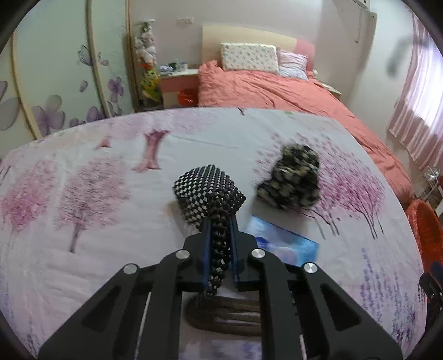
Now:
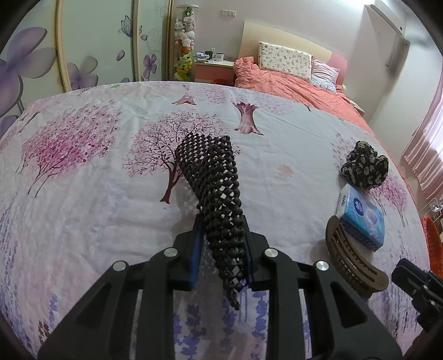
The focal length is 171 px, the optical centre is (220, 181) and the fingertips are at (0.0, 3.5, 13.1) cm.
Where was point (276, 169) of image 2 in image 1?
[158, 210]
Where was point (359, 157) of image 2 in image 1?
[275, 174]
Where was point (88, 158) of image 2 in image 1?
[36, 216]
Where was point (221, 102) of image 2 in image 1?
[133, 136]
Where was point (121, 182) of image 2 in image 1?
[50, 236]
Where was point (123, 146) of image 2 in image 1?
[53, 204]
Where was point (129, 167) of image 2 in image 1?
[55, 223]
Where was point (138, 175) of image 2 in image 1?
[59, 230]
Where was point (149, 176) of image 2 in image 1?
[64, 230]
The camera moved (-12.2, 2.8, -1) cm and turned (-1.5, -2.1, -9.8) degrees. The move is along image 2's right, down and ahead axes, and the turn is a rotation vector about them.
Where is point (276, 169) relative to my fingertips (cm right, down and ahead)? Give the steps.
Same point in image 1: (158, 210)
Lens distortion: small
With the camera's turn undone = (158, 210) rotated by (1.5, 2.1, 9.8) degrees = (162, 195)
Shift in x = 162 − 276 = -114 px
Pixels from centre = 162 − 220 = -58 px
Depth = (focal length × move right − pixels from centre × move ahead) ÷ shift = (171 × (-12.2) − (-58) × (-1)) ÷ (-114) = (-2086.2 − 58) ÷ (-114) = -2144.2 ÷ (-114) = 18.8 cm
Right of the camera ≈ 6.4 cm
Down from the camera ≈ -1.4 cm
Offset = (right, down, depth) − fingertips = (6.4, -1.4, 18.8) − (0.0, 3.5, 13.1) = (6.4, -4.9, 5.7) cm
Is that point where the fingertips would close? no
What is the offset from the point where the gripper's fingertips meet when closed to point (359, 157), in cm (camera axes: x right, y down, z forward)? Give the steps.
Same point in image 1: (275, 174)
Lens distortion: too large to triangulate
Depth by eye ≈ 16.6 cm
Right of the camera ≈ 18.1 cm
Down from the camera ≈ -3.0 cm
Offset = (right, down, depth) − fingertips = (18.1, -3.0, 16.6) − (0.0, 3.5, 13.1) = (18.1, -6.5, 3.5) cm
Is that point where the fingertips would close? no
